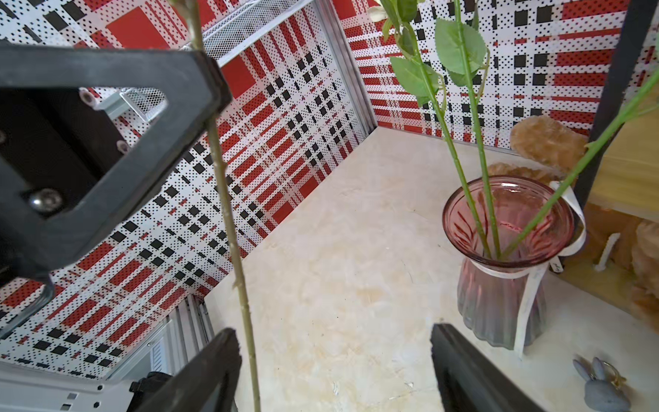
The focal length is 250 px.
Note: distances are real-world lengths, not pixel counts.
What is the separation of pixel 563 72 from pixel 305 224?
0.587 metres

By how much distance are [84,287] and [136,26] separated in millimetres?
525

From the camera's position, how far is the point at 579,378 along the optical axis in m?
0.287

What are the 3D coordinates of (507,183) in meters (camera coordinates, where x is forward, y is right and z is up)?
(0.248, 0.181, 0.021)

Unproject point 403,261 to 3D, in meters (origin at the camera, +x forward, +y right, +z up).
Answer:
(0.480, 0.145, -0.101)

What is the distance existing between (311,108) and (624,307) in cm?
71.8

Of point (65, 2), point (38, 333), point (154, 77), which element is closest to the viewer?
point (154, 77)

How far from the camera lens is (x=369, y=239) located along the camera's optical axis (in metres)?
0.549

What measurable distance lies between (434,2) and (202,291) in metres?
0.864

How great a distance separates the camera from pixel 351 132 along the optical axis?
85.2 centimetres

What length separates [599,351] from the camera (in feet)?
0.961

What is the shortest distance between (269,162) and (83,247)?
0.644m

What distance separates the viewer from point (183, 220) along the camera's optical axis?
0.634 m

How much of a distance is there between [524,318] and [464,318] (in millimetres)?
98

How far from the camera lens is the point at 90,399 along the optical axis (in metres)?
0.330

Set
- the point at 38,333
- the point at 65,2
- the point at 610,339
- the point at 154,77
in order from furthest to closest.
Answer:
the point at 38,333 → the point at 65,2 → the point at 610,339 → the point at 154,77

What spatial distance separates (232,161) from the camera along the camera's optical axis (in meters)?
0.654

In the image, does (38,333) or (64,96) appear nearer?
(64,96)

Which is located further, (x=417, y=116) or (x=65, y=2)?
(x=417, y=116)

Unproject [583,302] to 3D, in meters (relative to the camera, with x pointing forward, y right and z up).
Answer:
(0.326, 0.340, -0.121)

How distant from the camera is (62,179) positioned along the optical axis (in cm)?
8.8

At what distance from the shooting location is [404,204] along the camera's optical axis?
56.5 cm

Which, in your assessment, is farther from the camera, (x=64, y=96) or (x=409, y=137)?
(x=409, y=137)
